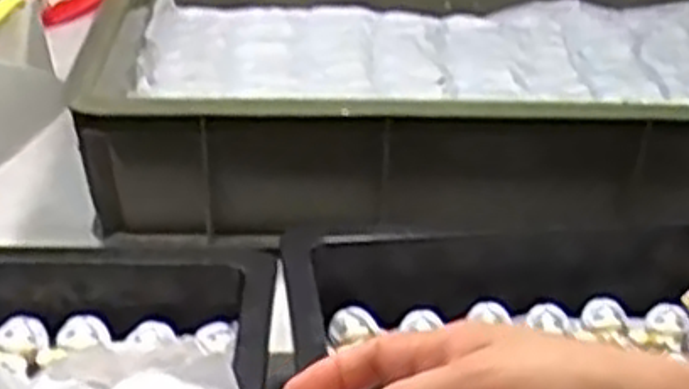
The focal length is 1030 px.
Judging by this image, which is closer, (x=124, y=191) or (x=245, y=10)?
(x=124, y=191)

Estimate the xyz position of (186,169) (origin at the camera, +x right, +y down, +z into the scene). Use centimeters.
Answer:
(-10.2, -1.6, 68.1)

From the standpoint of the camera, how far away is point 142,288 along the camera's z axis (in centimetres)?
60.3

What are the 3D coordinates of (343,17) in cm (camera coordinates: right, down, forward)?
(0.0, -15.8, 93.1)

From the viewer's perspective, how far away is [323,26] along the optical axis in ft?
3.019

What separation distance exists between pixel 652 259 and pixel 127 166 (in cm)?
34.4

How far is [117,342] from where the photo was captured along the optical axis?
0.550 meters

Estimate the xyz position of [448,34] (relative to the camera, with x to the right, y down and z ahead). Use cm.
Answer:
(9.2, -14.1, 90.9)

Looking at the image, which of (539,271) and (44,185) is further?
(44,185)

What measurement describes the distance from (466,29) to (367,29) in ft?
0.291

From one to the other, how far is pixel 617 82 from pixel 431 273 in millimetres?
314

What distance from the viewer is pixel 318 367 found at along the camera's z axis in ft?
1.309

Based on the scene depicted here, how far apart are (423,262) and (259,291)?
115 millimetres

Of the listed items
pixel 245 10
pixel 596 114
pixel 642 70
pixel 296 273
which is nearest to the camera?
pixel 296 273

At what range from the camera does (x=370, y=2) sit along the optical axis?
0.981m

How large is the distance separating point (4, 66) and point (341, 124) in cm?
30.8

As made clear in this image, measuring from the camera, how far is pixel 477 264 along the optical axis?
60.7 cm

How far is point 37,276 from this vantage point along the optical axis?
602 mm

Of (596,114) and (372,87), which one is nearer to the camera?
(596,114)

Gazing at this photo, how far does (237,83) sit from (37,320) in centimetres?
32.5

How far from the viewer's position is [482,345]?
0.349 metres

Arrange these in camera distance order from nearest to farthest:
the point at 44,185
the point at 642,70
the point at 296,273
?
the point at 296,273
the point at 44,185
the point at 642,70

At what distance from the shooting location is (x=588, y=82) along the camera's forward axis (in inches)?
33.13
